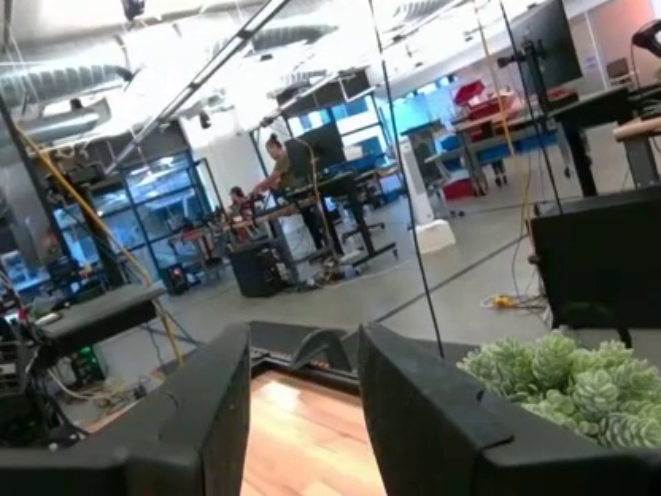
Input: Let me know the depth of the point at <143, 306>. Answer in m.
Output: 1.166 m.
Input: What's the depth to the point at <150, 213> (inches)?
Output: 196.3 in.
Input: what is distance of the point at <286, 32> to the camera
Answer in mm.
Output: 4940 mm.
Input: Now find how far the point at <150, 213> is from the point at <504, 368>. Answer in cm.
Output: 503.8 cm.
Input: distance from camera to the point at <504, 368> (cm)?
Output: 35.1 cm.
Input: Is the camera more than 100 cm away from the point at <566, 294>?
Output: Yes.
